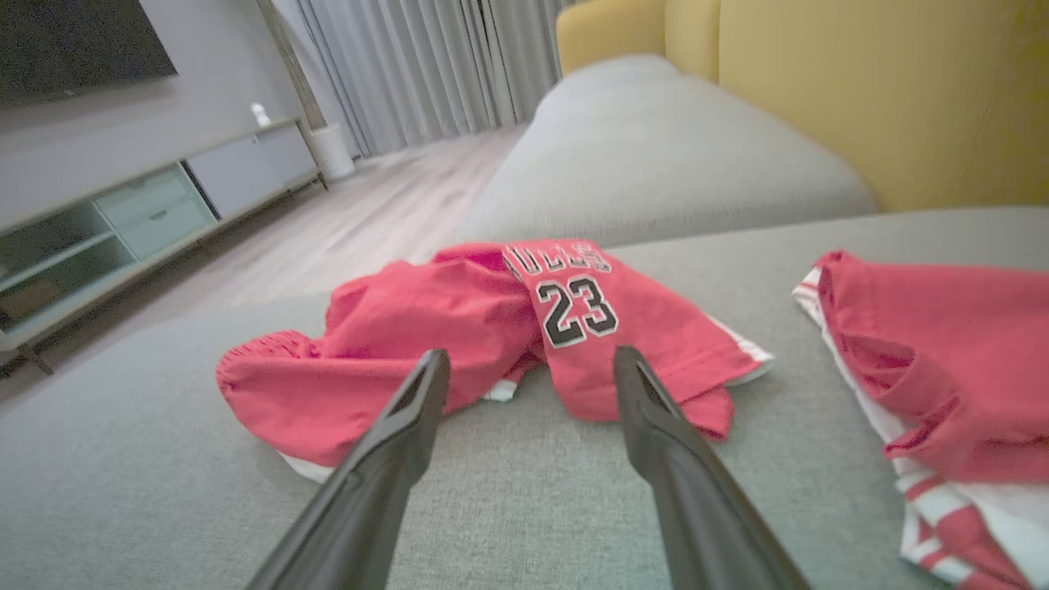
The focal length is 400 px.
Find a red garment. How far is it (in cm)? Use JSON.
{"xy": [307, 388], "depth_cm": 20.6}
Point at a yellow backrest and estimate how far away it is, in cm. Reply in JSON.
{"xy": [905, 79], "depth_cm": 42.3}
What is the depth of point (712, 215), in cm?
47.5
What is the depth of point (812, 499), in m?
0.147
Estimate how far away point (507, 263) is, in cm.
20.3
